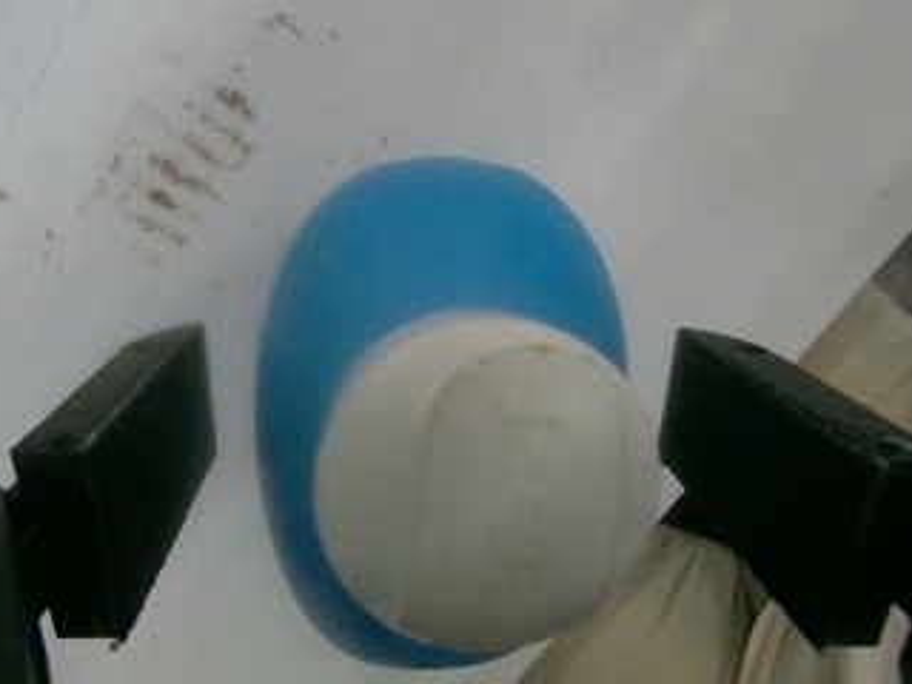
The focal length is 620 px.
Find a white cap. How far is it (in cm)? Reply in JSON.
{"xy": [488, 480], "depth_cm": 4.8}
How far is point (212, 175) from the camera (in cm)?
23.2
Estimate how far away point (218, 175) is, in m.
0.232
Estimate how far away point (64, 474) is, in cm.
6.8
